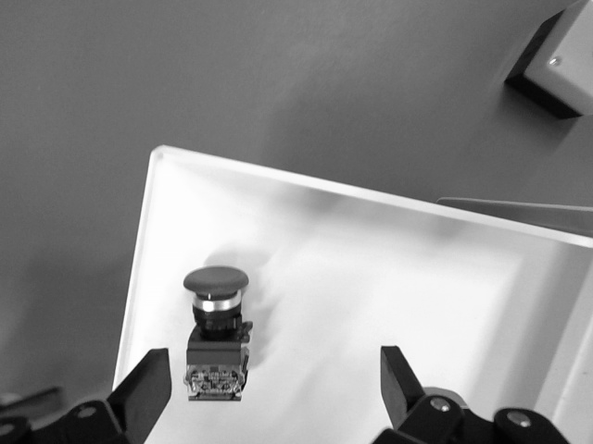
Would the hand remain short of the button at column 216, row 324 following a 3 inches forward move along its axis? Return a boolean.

False

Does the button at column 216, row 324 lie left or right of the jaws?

Left

